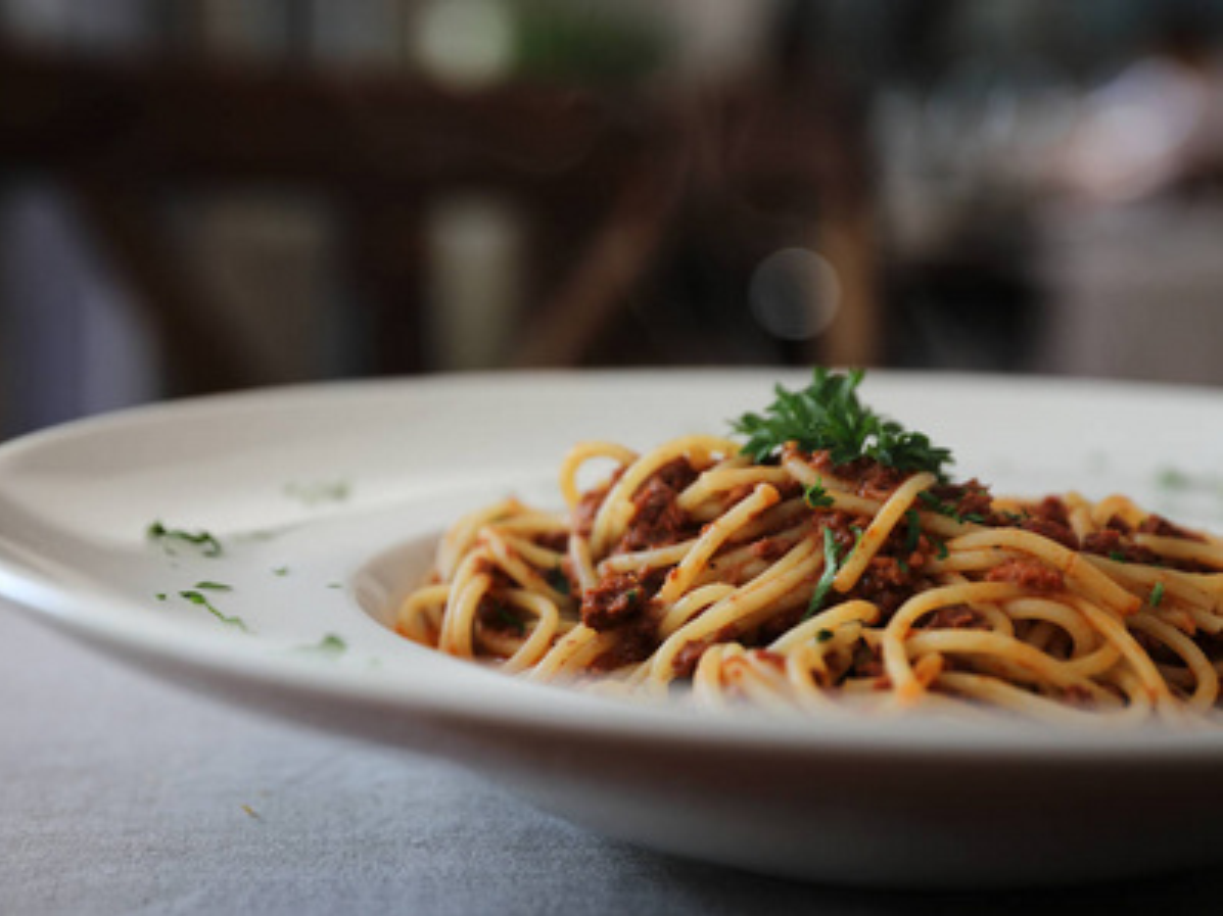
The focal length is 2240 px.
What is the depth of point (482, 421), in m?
0.516
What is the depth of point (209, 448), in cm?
45.4
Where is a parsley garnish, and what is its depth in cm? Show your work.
Position in the image: (838, 427)
Endpoints: (737, 421), (948, 451)
Apparent size = √((948 - 737)² + (451 - 421)²) = 213 px
Physical size ≈ 3.8 cm
Depth = focal length × physical size / apparent size = 2240 × 3.8 / 213 = 40.0 cm
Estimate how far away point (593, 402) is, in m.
0.533
